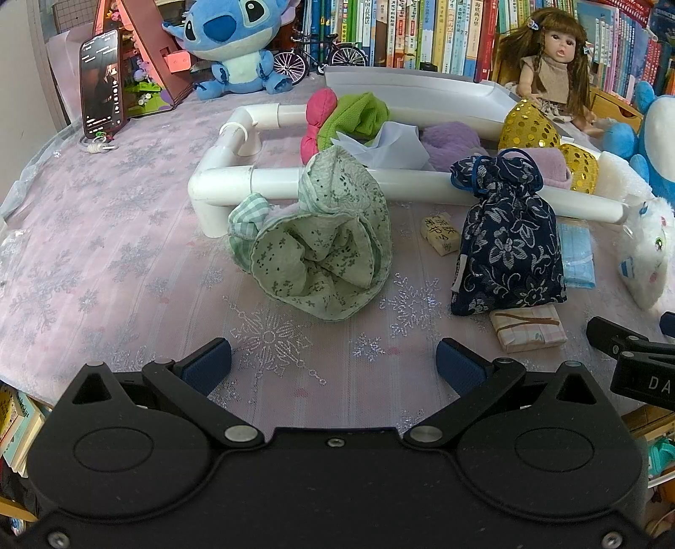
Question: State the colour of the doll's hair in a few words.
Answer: Brown

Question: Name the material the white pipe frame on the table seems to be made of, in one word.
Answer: Plastic

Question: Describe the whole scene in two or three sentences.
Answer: A robot gripper's two dark jaws reach over a table covered with a pale, snowflake-patterned cloth. A white pipe frame stands on the table with colourful fabric items draped over it, including a green floral piece and a dark blue drawstring bag. Behind it are a blue plush toy, a small model bicycle, a long-haired doll and a row of books.

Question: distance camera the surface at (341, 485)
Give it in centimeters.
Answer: 4.6 centimeters

